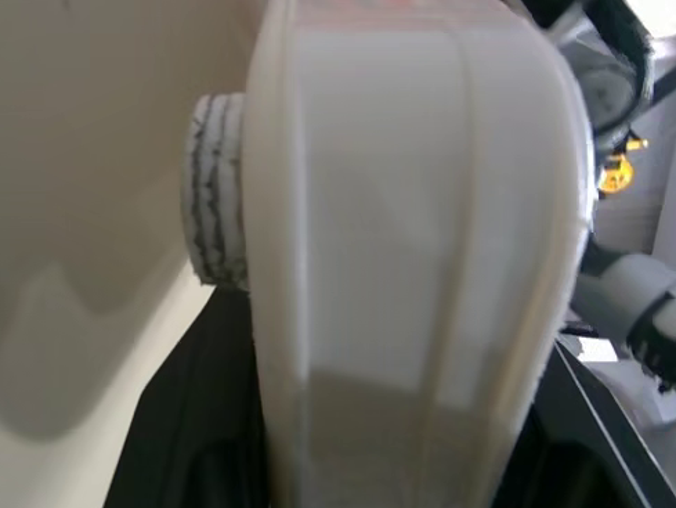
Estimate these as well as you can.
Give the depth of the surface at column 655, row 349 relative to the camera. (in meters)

0.391 m.

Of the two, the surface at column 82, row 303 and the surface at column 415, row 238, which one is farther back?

The surface at column 82, row 303.

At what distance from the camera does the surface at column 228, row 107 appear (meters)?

0.062 m.

